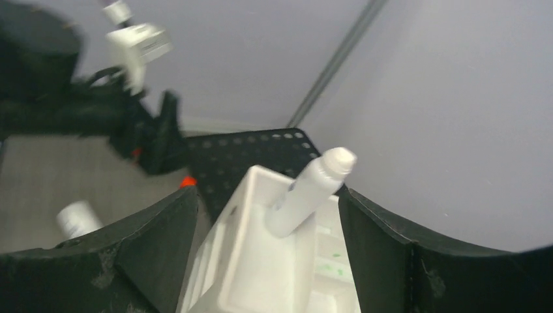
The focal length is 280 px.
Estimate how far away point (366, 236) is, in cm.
10.6
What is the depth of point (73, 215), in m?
0.44
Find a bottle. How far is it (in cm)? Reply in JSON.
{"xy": [319, 180], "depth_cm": 30.6}
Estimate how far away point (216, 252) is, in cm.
39.6
